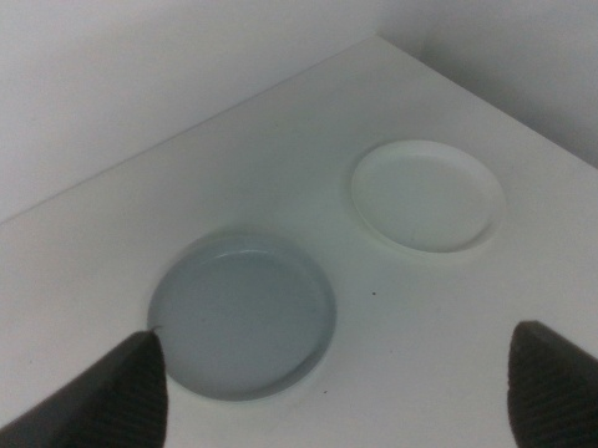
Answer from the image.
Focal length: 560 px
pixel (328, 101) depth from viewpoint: 0.825 metres
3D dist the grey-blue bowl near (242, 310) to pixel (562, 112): 0.608 metres
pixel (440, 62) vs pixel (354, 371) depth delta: 0.467 metres
